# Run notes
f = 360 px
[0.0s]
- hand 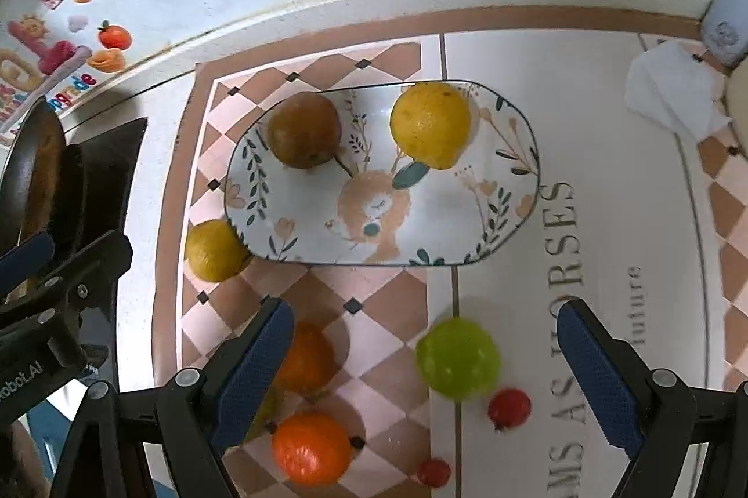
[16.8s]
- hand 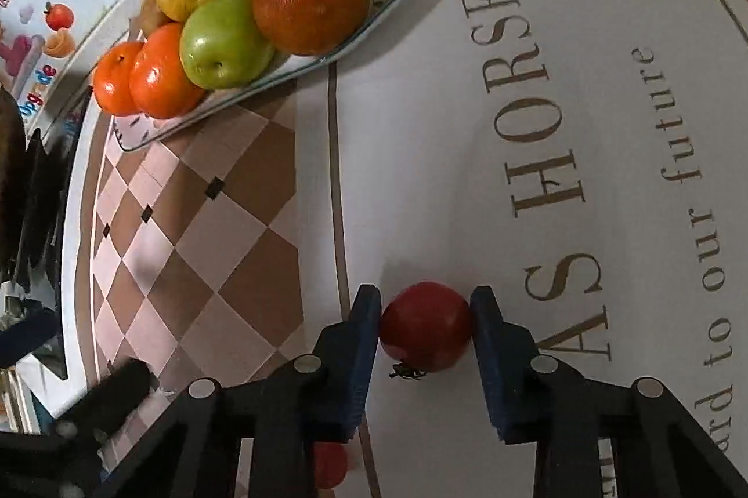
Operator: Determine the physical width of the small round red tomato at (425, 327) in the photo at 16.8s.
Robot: 3.0 centimetres
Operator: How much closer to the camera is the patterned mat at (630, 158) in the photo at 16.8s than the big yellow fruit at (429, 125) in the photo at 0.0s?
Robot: 13.2 centimetres
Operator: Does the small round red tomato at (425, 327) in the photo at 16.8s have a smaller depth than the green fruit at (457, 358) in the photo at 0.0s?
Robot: yes
